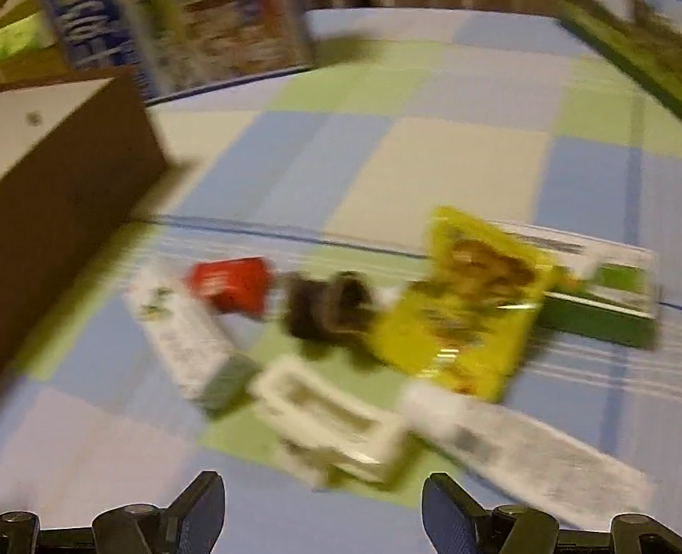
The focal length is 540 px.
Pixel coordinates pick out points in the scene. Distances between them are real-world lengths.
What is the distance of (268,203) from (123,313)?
14.8 centimetres

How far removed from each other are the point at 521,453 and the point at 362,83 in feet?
1.424

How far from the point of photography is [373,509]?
261 millimetres

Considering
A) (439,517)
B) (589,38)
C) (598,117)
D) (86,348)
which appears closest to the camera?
(439,517)

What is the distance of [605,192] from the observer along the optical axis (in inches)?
15.55

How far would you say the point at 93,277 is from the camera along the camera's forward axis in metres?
0.434

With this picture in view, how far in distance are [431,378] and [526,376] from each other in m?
0.056

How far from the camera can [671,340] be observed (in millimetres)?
297

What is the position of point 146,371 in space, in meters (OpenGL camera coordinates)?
(-0.131, -0.062, -0.353)

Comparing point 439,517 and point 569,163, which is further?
point 569,163

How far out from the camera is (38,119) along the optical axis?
1.804 feet

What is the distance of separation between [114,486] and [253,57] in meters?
0.480

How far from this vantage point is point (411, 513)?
25.6cm

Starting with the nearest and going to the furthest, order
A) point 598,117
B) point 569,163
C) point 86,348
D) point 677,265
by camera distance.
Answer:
point 677,265 → point 86,348 → point 569,163 → point 598,117

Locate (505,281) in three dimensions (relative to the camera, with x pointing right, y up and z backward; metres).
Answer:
(0.094, -0.001, -0.306)

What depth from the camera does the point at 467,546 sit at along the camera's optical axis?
90 mm

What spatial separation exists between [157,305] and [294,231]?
0.122 meters

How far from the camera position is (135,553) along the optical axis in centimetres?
7.2

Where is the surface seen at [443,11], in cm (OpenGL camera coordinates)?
(13.9, 36.3, -67.8)

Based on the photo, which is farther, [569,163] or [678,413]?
[569,163]

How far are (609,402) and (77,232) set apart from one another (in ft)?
1.371

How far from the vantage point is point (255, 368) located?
32.5cm

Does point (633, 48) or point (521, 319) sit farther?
point (633, 48)
